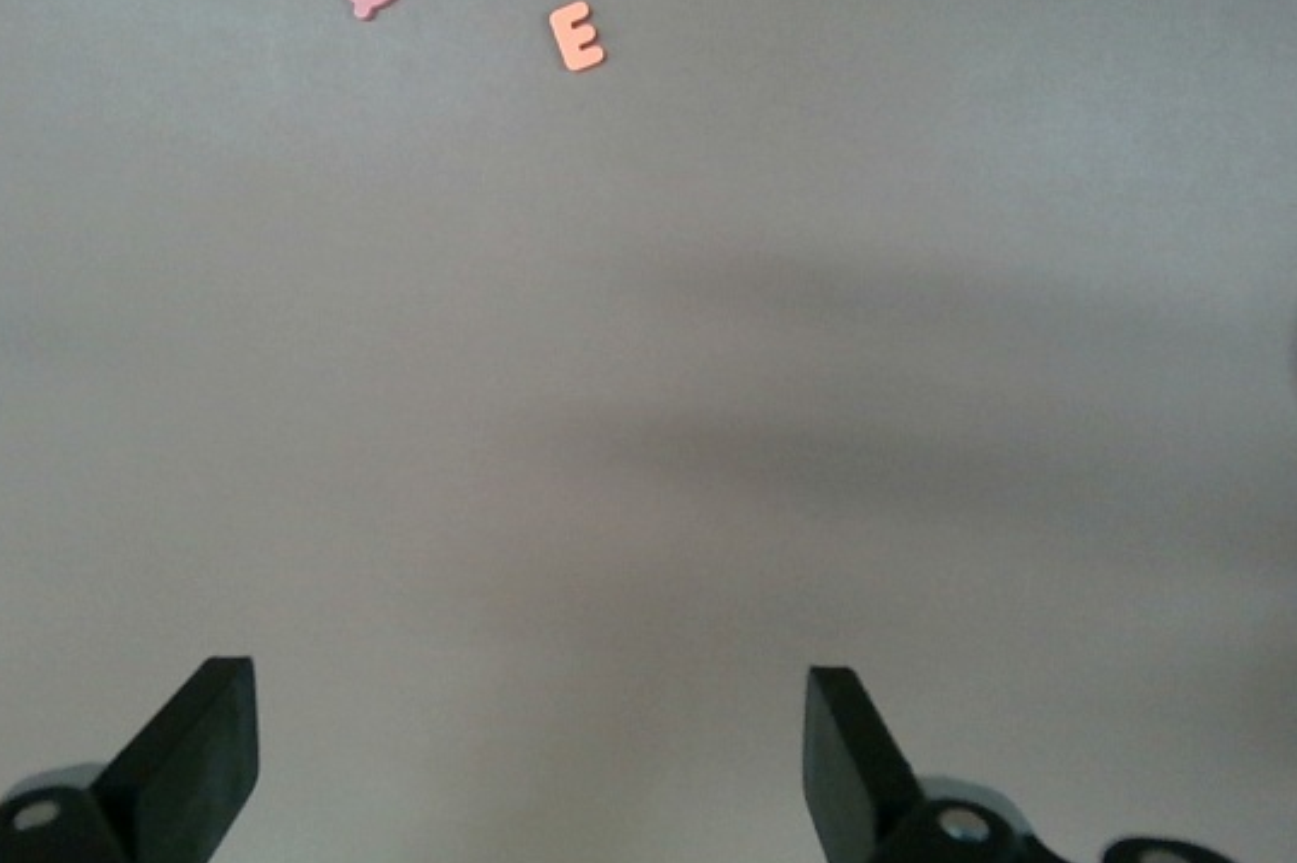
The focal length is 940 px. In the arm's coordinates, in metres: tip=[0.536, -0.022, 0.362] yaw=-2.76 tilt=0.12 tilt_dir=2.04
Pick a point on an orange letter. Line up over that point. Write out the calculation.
Orange letter: at (570, 22)
Where the gripper would land: (565, 336)
Offset right in the picture ≈ 0.007 m
Offset up in the picture ≈ 0.166 m
Picture right, in the arm's axes = (cos(yaw), sin(yaw)) = (cos(-2.76), sin(-2.76)) = (-0.928, -0.372)
Picture up, in the arm's axes = (-sin(yaw), cos(yaw)) = (0.372, -0.928)
Move = offset right × picture right + offset up × picture up = 0.007 × (-0.928, -0.372) + 0.166 × (0.372, -0.928) = (0.055, -0.157) m
Goal = tip + move = (0.536, -0.022) + (0.055, -0.157) = (0.591, -0.179) m
Distance to move = √(0.055² + (-0.157)²) = 0.166 m
Lined up before moving (within 0.02 m)? 0.166 ≥ 0.02, so no
